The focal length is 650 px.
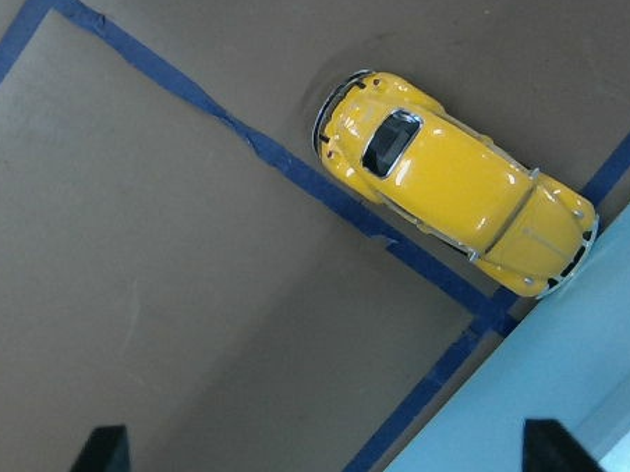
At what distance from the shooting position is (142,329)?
0.973 feet

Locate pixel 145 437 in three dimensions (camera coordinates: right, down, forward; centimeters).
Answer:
(-8.1, 9.6, 31.0)

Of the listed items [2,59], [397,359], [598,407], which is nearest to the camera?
[598,407]

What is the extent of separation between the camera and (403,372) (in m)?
0.304

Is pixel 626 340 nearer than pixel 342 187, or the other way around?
pixel 626 340

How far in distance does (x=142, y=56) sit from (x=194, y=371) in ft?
0.473

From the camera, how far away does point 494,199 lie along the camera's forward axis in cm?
25.0

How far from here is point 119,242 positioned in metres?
0.286

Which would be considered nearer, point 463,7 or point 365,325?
point 463,7

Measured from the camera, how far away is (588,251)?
0.918ft

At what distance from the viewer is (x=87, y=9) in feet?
0.860

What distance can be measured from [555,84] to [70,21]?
0.205 m

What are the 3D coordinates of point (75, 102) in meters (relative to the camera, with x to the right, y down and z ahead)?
(-0.103, -0.058, 0.271)

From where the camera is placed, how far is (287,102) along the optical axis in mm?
274

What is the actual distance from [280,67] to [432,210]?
8.8 centimetres

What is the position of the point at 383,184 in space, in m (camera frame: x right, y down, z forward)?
(0.027, -0.020, 0.252)

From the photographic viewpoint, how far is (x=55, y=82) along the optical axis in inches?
10.58

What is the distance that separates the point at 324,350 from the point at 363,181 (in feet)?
0.280

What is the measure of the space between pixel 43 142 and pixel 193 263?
8.4 centimetres

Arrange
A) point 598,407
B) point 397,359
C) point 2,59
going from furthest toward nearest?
point 397,359, point 2,59, point 598,407

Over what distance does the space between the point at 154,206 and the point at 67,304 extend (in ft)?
0.203

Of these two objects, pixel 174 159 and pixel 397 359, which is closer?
pixel 174 159

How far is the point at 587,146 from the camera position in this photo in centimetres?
28.3
